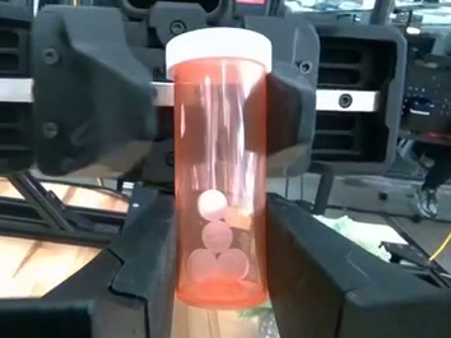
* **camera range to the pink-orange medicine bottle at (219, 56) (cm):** 10
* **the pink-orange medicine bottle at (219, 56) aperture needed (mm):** 22
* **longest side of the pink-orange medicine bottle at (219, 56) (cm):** 7
